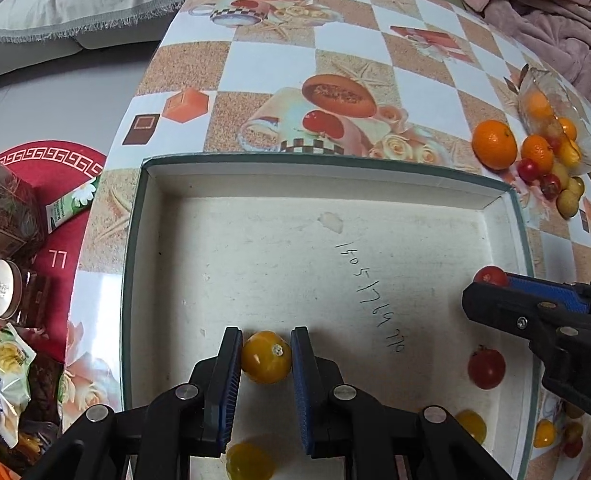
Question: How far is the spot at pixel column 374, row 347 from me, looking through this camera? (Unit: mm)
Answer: 136 millimetres

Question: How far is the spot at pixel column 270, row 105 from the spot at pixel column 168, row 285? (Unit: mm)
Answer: 126 millimetres

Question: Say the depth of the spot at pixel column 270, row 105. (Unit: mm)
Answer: 175 millimetres

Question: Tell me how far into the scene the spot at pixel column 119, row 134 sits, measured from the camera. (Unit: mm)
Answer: 157 millimetres

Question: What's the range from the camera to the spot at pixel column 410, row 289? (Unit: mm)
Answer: 148 millimetres

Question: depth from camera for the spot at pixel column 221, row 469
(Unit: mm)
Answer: 106 millimetres

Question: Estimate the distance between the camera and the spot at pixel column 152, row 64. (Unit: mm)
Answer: 179 millimetres

